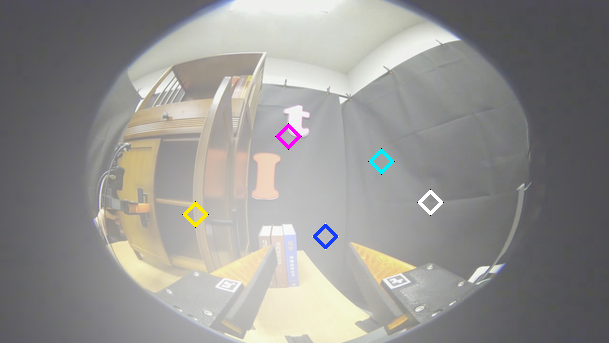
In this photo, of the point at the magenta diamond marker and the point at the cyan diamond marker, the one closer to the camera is the point at the cyan diamond marker.
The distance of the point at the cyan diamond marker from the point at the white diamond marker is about 39.3 centimetres.
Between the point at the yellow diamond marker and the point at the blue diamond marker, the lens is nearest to the point at the yellow diamond marker.
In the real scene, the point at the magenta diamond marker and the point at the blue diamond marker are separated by 81.2 centimetres, point to point.
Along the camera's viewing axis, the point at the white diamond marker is 49.4 centimetres out.
